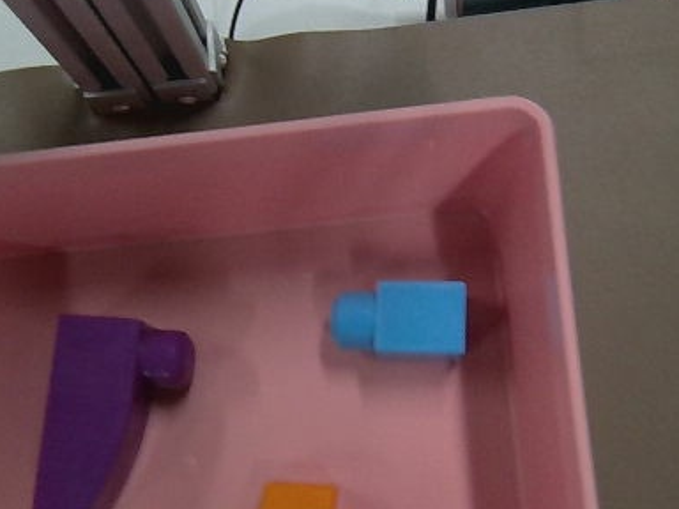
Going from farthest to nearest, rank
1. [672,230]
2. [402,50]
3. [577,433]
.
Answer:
[402,50], [672,230], [577,433]

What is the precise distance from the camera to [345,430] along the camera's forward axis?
373mm

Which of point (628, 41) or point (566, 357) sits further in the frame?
point (628, 41)

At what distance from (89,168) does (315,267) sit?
0.393 ft

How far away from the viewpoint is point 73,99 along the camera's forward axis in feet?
1.385

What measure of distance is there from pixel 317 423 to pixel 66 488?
0.373 feet

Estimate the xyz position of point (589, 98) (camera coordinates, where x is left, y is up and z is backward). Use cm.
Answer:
(-12.1, 7.5, -40.2)

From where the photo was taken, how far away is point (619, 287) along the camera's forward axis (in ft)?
1.244

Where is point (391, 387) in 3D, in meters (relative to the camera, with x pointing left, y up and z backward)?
(-0.024, -0.062, -0.376)

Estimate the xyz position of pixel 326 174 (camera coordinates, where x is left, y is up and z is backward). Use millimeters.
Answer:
(6, 33, -341)

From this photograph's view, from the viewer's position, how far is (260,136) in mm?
305

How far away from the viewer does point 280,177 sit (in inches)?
13.43

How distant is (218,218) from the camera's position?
37.9cm

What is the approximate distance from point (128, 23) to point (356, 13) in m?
0.227

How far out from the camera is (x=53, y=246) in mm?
399

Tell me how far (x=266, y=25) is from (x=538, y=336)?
317 millimetres

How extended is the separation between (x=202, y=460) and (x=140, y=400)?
0.135 feet

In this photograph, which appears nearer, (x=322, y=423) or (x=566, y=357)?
(x=566, y=357)

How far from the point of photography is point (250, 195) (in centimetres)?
35.7

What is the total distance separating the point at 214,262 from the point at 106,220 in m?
0.055

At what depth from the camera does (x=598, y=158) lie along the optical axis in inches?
15.53

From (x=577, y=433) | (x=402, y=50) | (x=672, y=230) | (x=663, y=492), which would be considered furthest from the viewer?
(x=402, y=50)

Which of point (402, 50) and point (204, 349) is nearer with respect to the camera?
point (204, 349)
